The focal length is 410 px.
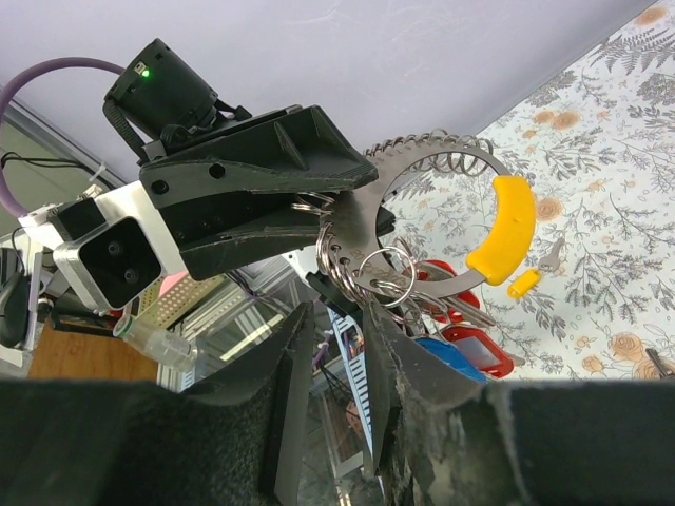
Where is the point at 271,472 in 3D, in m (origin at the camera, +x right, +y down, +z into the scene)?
(-0.011, 0.033, 0.064)

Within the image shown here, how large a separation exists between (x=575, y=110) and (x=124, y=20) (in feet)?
2.286

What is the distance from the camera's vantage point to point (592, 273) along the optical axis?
49.4 cm

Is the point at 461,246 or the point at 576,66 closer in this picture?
the point at 461,246

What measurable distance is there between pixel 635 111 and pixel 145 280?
0.679 meters

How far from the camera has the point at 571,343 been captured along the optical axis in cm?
46.3

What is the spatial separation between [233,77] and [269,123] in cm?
52.5

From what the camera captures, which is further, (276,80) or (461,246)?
(276,80)

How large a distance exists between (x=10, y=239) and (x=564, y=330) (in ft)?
2.626

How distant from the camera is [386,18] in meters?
0.670

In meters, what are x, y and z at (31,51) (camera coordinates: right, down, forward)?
(-0.441, -0.294, 0.582)

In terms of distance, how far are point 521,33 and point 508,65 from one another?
2.19 inches

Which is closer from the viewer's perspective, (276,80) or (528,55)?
(276,80)

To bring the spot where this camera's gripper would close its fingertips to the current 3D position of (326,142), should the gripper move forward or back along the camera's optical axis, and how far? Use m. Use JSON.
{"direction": "forward", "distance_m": 0.067}

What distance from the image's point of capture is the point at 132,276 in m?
0.232

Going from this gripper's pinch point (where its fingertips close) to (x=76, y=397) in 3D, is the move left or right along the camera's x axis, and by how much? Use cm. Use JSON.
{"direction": "left", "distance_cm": 2.1}

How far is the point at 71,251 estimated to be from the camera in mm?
208

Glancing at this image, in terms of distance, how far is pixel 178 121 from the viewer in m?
0.273

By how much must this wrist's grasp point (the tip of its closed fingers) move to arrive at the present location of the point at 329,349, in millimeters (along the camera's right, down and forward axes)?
(-18, 132, 528)

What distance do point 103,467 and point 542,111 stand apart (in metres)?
0.803

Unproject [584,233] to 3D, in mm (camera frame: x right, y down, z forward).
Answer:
(314, -31, 527)

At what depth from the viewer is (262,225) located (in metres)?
0.215

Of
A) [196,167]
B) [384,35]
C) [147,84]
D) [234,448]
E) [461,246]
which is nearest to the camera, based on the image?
[234,448]

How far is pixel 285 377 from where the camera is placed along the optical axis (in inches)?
3.19

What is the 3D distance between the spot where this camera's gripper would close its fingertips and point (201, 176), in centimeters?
10.3

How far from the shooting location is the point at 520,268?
554 millimetres

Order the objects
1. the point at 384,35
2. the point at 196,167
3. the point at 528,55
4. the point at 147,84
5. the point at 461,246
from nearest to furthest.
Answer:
the point at 196,167, the point at 147,84, the point at 461,246, the point at 384,35, the point at 528,55
